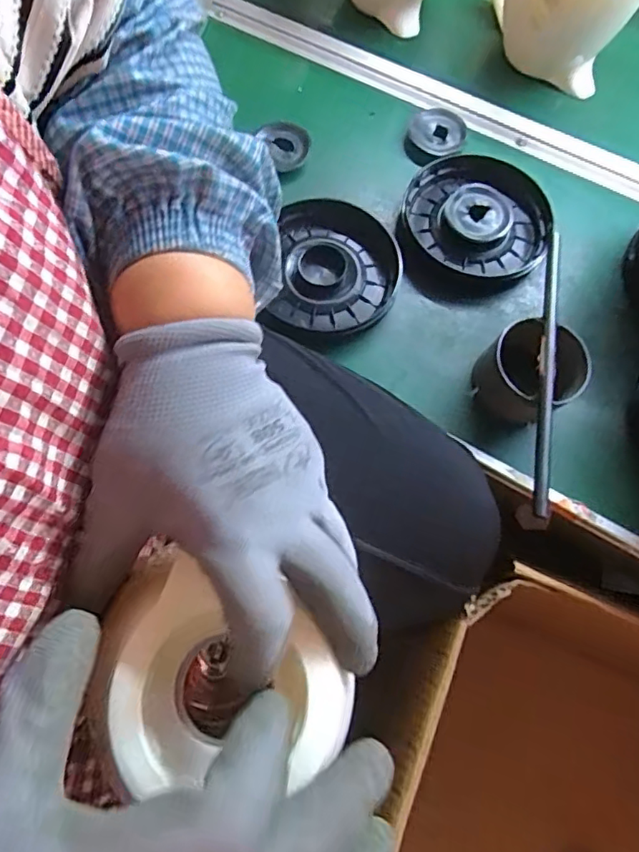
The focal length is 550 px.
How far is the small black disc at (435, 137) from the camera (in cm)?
57.0
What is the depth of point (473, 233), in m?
0.51
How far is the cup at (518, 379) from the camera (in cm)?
46.0
